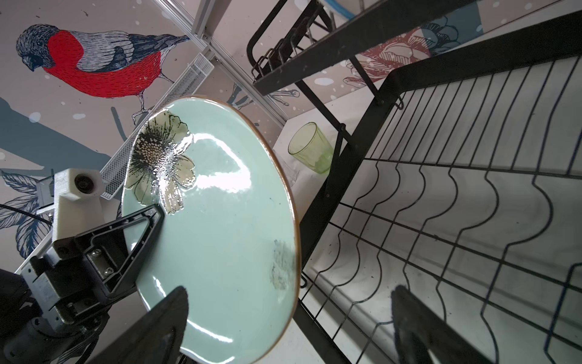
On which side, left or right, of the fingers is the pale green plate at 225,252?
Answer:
Left for the pale green plate at 225,252.
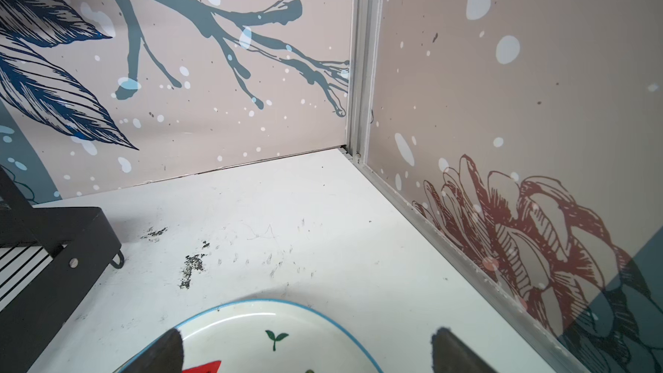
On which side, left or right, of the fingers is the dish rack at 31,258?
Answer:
Left for the dish rack at 31,258.
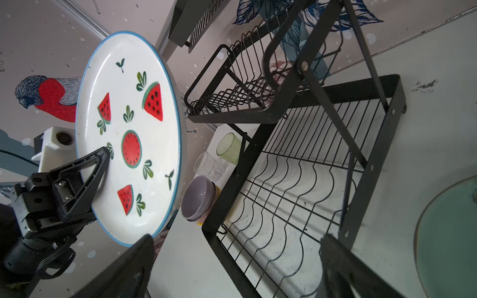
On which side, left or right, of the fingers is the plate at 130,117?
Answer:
Left for the plate at 130,117.
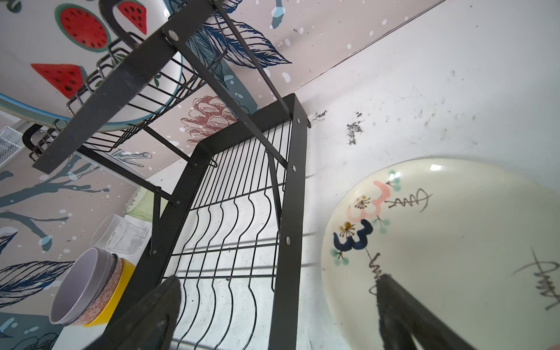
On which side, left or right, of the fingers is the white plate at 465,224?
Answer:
Right for the white plate at 465,224.
